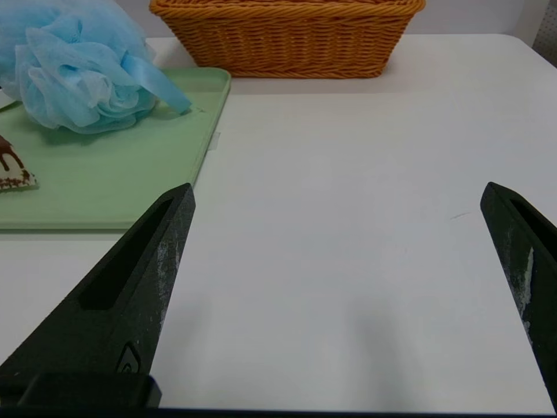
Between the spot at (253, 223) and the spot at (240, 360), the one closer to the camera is the spot at (240, 360).
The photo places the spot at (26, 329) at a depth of 8.5 inches.
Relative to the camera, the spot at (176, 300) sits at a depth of 8.7 inches.
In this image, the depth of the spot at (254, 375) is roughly 7.3 inches.
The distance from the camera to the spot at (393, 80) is 17.0 inches.
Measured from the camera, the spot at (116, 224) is 10.6 inches away.
